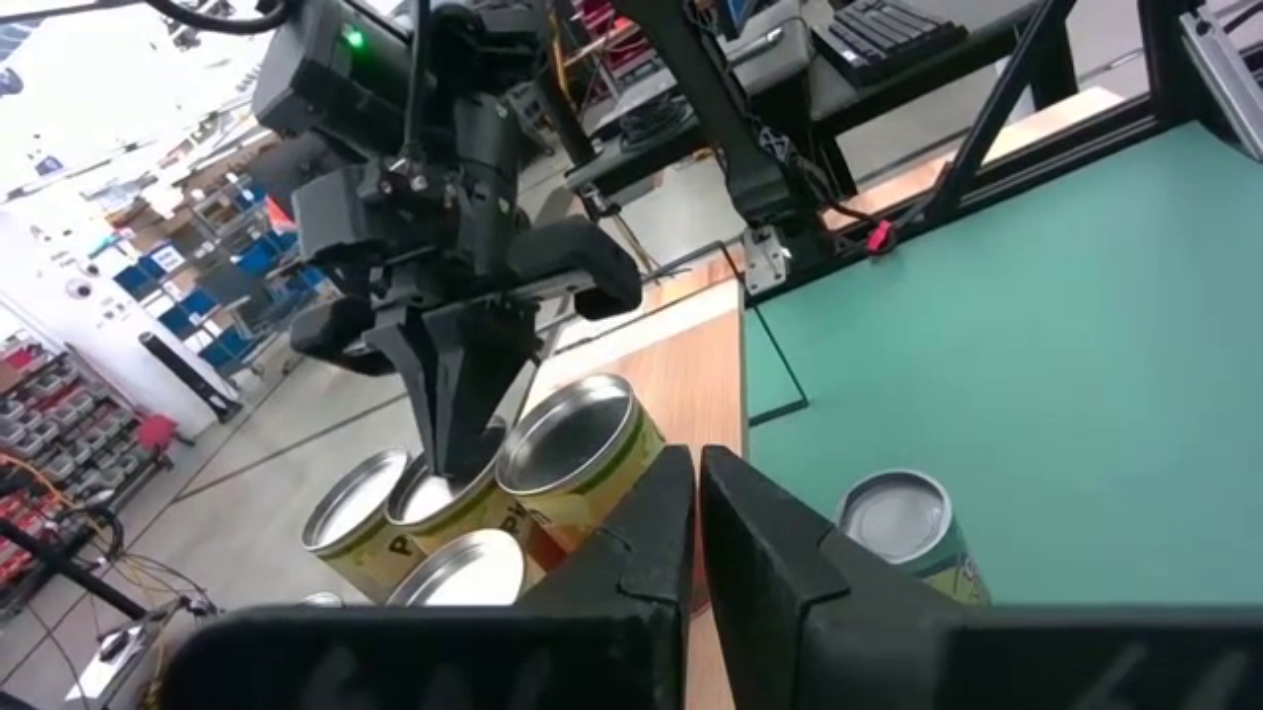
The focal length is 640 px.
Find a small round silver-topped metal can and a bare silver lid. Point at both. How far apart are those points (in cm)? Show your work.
Small round silver-topped metal can: pixel (585, 440), depth ≈ 25.5 cm
Bare silver lid: pixel (896, 505), depth ≈ 35.6 cm
Difference across the image ≈ 17.3 cm
Depth difference = 35.6 - 25.5 = 10.1 cm
Distance = √(difference across the image² + depth difference²) = √(17.3² + 10.1²) = 20.0 cm
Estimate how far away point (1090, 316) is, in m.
0.485
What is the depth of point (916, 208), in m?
0.683
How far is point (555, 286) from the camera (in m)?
0.289
